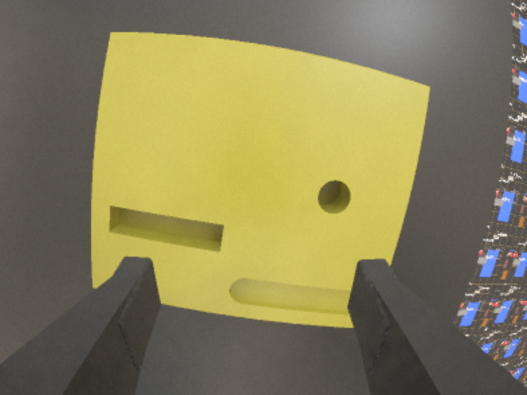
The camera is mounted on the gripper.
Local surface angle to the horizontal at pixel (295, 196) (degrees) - 0 degrees
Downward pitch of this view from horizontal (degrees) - 77 degrees
